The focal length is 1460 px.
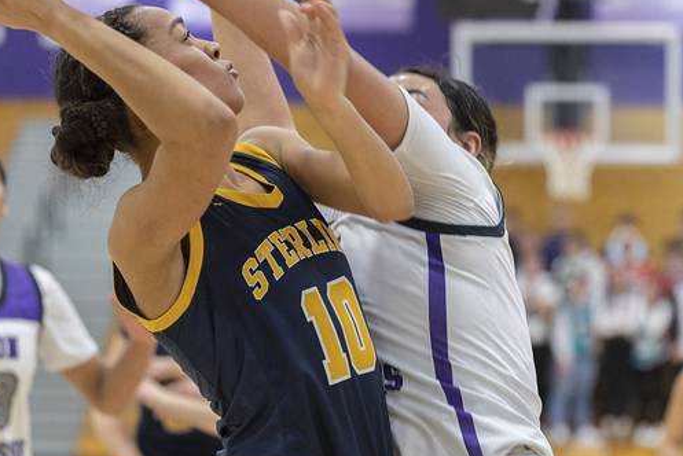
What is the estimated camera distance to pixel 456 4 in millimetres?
10326

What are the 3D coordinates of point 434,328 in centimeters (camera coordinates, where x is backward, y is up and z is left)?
(-280, -19, -18)

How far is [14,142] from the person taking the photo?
16.7m

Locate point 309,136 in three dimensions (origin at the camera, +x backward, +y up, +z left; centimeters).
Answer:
(-1570, 98, 34)

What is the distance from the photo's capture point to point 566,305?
1218 centimetres

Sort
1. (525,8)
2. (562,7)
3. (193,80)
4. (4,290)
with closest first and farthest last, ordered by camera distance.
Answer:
(193,80)
(4,290)
(525,8)
(562,7)

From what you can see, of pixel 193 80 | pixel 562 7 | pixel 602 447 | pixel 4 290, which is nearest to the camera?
pixel 193 80

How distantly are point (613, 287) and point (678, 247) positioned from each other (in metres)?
0.92

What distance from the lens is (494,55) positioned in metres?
12.7

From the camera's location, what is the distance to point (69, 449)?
12.4 m

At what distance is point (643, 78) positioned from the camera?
42.9ft

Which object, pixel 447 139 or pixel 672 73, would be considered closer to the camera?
pixel 447 139

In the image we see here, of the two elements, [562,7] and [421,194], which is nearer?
[421,194]

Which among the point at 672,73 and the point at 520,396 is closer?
the point at 520,396

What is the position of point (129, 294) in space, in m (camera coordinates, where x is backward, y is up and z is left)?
(-2.70, -0.12, 0.39)

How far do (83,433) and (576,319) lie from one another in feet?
14.2

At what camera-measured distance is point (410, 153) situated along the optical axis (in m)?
2.69

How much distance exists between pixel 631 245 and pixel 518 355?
10.7 m

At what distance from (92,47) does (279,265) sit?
555 millimetres

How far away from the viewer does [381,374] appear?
2.75 meters

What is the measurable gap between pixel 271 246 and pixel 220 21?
681mm

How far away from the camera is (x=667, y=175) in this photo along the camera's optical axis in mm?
16129

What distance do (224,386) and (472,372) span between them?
0.47 metres
